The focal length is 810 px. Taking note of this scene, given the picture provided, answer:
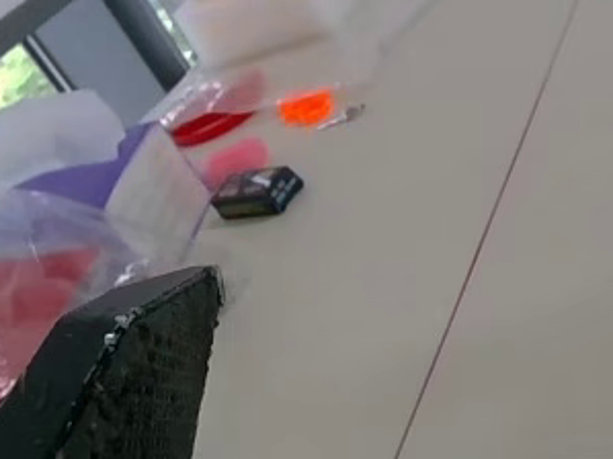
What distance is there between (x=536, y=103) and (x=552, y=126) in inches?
1.13

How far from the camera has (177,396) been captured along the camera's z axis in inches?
3.34

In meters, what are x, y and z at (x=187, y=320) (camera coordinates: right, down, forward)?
(-0.013, 0.010, 0.090)

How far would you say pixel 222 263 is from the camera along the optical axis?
0.402 metres

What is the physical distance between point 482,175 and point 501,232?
0.048 m

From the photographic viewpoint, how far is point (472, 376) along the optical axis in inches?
10.15

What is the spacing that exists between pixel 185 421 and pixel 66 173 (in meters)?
0.378

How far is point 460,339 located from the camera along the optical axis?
273mm

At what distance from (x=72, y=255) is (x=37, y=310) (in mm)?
38

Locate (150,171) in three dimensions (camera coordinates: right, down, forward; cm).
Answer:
(-8.4, -3.2, 46.2)

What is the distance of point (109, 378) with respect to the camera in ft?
0.235

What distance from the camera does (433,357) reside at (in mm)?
274

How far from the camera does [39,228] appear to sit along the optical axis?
394mm

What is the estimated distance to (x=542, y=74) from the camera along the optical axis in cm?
40.0

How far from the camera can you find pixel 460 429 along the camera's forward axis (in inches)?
9.60

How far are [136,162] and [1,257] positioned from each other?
10.3 cm

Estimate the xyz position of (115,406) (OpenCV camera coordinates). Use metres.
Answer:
(-0.016, 0.015, 0.072)
